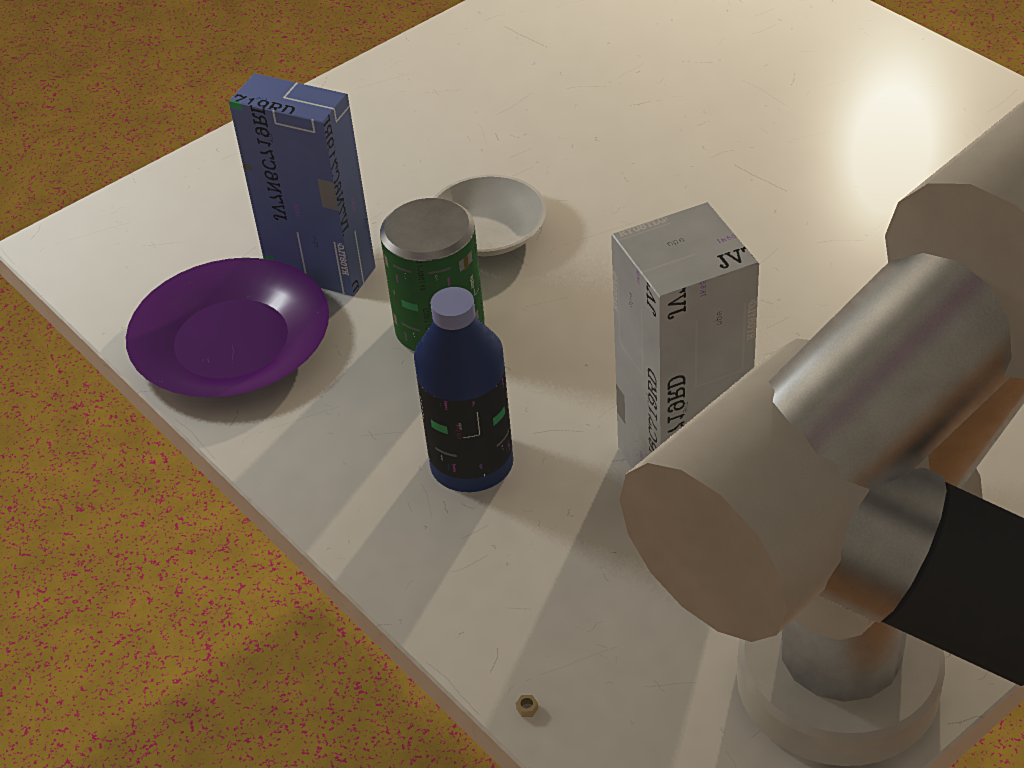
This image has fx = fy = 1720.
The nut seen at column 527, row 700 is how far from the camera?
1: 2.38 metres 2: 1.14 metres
2
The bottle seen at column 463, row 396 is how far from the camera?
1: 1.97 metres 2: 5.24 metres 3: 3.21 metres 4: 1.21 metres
4
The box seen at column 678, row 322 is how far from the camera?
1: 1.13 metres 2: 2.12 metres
1
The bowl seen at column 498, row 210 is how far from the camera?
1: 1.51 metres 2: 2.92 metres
1
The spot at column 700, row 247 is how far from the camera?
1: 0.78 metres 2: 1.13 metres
2
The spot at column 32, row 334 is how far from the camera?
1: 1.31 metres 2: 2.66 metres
2
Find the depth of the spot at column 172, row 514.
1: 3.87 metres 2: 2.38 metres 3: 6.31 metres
2
